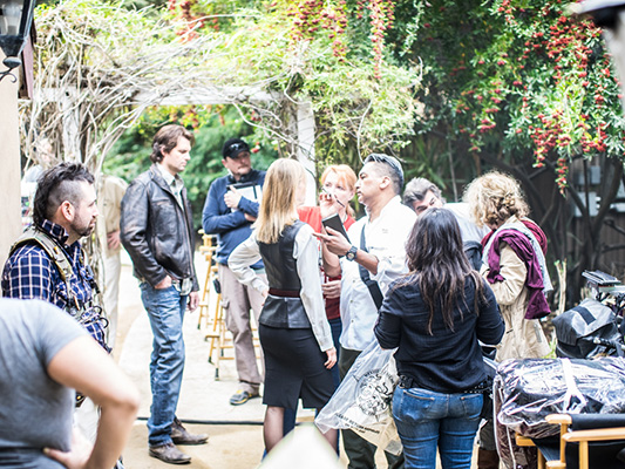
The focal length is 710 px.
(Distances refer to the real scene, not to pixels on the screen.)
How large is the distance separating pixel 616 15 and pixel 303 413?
4736 mm

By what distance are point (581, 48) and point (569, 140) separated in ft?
2.87

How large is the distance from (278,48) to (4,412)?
5.11 meters

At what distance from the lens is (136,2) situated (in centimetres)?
1197

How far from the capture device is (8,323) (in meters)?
1.66

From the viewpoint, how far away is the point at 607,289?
379cm

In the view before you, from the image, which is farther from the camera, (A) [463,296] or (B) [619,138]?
(B) [619,138]

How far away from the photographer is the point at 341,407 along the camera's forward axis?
3.63 meters

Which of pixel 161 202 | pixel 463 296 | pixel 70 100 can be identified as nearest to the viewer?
pixel 463 296

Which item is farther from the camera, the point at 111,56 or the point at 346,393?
the point at 111,56

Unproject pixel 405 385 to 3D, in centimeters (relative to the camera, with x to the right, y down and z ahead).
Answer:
(42, 68, 321)

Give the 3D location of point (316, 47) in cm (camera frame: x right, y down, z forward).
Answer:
(3, -169, 643)

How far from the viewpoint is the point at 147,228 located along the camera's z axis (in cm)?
468

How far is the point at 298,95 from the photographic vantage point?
637cm

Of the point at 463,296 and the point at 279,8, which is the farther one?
the point at 279,8

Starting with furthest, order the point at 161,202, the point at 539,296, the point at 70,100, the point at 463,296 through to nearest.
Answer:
the point at 70,100 > the point at 161,202 > the point at 539,296 > the point at 463,296

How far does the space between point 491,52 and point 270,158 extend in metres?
7.99

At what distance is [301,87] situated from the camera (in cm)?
640

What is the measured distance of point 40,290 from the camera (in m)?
2.82

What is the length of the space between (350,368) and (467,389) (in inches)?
35.3

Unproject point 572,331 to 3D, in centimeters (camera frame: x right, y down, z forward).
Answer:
(135, 50, 369)

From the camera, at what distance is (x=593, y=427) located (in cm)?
275

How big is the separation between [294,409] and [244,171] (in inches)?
96.1
